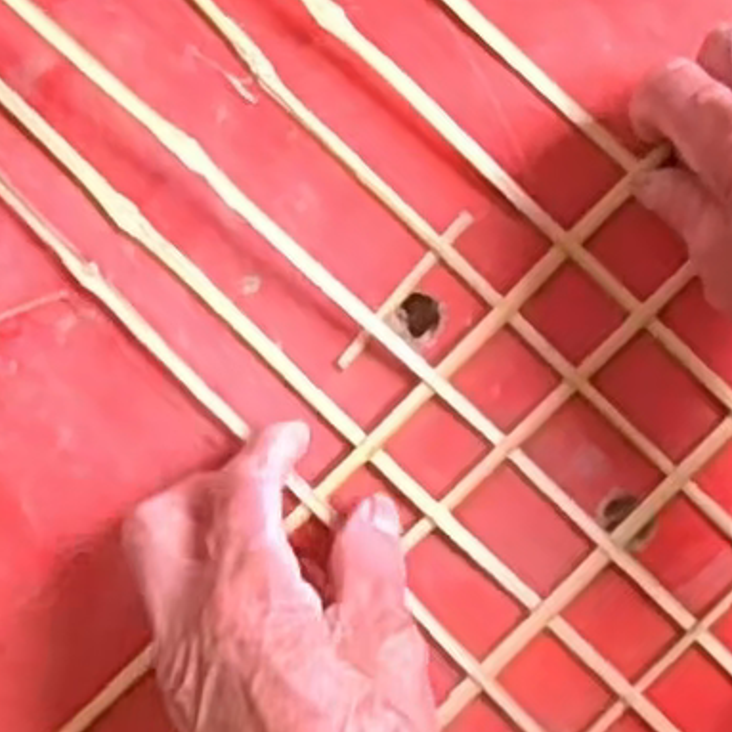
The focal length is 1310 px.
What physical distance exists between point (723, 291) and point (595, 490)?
9.7cm

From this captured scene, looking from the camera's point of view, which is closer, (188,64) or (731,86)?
(731,86)

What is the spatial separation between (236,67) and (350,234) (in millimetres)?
69

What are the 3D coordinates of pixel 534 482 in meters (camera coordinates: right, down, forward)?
(0.058, 0.040, 0.450)

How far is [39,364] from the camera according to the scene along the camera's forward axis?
1.530 feet

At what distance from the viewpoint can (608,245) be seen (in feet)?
1.43

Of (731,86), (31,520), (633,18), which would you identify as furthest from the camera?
(31,520)

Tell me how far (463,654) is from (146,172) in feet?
0.65

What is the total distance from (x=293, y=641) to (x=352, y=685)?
0.068 ft

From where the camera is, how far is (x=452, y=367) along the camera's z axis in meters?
0.45

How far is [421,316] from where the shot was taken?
1.500 ft

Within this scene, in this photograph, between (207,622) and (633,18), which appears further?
(633,18)

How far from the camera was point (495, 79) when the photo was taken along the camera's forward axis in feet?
1.43

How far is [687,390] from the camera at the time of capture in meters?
0.44

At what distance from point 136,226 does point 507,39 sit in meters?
0.14

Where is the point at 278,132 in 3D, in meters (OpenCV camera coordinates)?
(-0.030, -0.080, 0.446)

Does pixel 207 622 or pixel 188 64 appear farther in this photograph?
pixel 188 64

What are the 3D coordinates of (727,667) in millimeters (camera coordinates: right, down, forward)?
(124, 103, 451)

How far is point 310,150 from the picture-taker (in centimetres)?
44.6

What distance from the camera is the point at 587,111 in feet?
1.42

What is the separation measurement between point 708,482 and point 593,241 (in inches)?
3.60

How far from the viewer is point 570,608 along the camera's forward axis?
45.5cm

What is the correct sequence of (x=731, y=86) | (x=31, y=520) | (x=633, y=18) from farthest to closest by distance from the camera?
(x=31, y=520) → (x=633, y=18) → (x=731, y=86)
